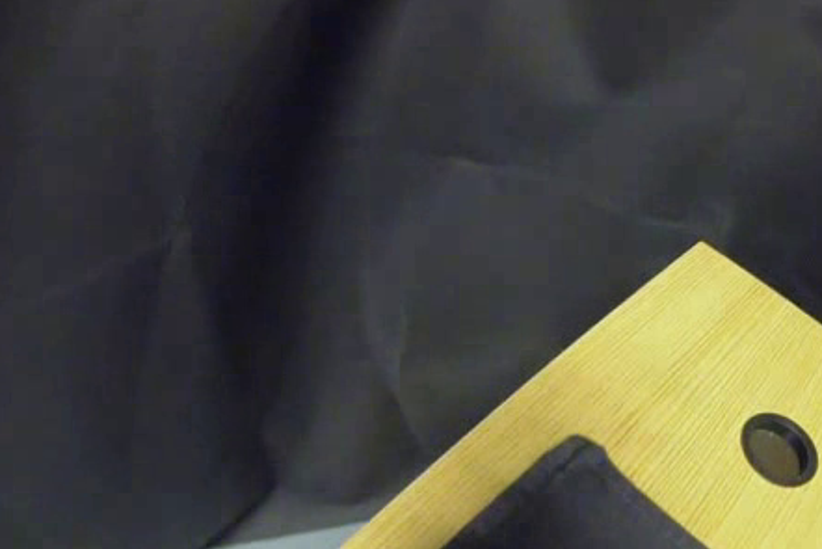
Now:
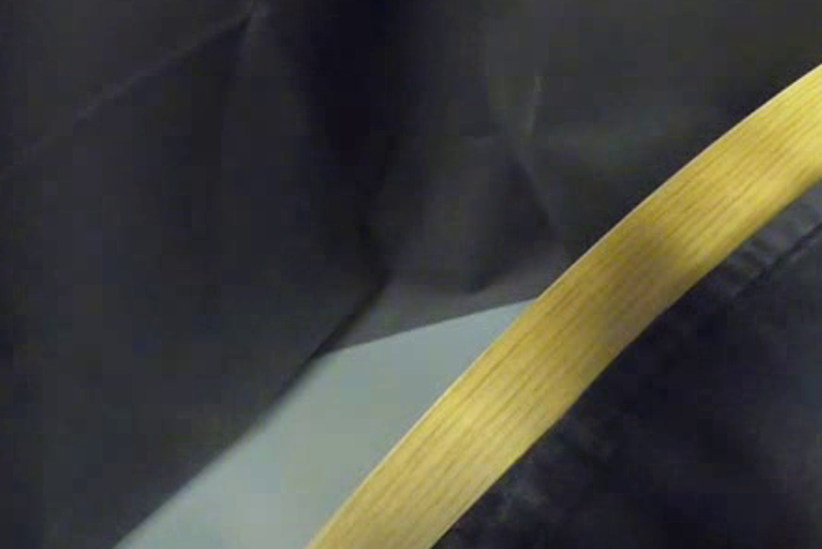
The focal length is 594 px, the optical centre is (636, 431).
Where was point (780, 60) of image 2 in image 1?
[598, 301]
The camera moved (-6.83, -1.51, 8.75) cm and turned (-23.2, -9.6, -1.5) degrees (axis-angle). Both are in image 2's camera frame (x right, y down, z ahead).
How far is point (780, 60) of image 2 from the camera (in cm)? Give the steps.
Same point in image 1: (598, 301)
Lens distortion: too large to triangulate
Depth by eye ≈ 44.4 cm
